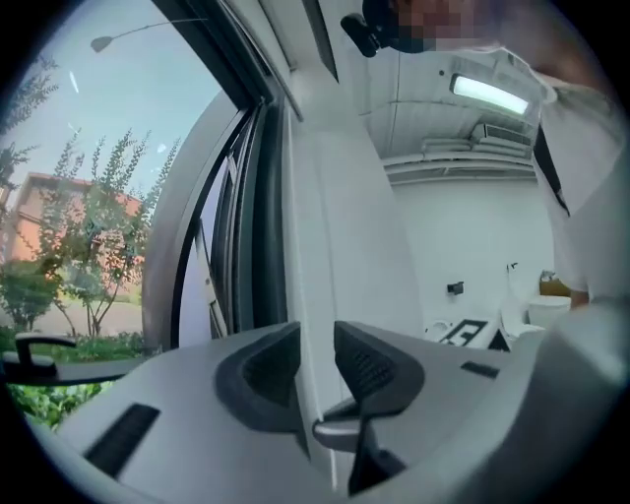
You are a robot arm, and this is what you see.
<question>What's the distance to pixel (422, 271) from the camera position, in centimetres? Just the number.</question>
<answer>161.7</answer>
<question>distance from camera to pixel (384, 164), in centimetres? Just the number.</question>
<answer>153.7</answer>
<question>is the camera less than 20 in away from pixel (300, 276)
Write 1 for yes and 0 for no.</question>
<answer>1</answer>
